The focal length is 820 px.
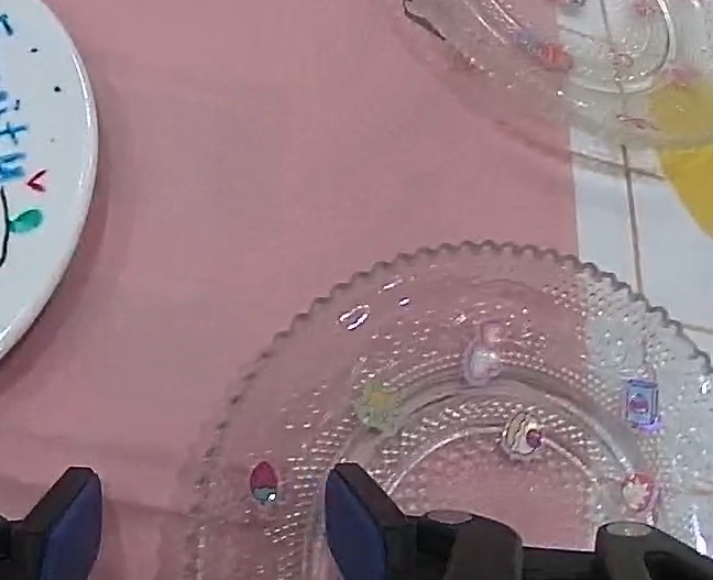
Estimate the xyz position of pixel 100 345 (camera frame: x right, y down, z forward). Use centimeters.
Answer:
(-5.4, 1.2, 16.8)

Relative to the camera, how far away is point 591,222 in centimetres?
22.1

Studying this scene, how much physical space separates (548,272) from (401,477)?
0.224ft

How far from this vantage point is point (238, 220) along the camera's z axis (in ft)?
0.62

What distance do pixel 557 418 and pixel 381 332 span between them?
0.05m

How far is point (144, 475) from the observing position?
0.527ft

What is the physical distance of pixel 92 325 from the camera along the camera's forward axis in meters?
0.17

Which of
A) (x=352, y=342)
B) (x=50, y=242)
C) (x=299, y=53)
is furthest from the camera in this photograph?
(x=299, y=53)

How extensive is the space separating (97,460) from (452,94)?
136 millimetres

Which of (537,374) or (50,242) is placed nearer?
(50,242)

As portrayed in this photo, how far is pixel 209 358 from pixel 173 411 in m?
0.01

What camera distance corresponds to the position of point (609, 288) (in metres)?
0.21

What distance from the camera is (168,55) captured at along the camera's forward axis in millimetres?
202

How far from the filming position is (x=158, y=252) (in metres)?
0.18

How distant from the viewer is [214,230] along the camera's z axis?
186 mm

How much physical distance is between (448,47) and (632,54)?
7.0cm

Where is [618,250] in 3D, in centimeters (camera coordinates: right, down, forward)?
(7.3, -1.1, 22.0)

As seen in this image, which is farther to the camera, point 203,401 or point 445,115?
point 445,115

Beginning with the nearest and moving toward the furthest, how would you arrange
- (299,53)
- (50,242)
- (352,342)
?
(50,242)
(352,342)
(299,53)

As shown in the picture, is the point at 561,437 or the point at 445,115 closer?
the point at 561,437

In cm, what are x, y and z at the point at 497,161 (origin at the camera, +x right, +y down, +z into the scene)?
(3.9, -3.4, 21.9)

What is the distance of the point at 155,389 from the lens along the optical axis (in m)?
0.17

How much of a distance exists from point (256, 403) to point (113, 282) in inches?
1.62
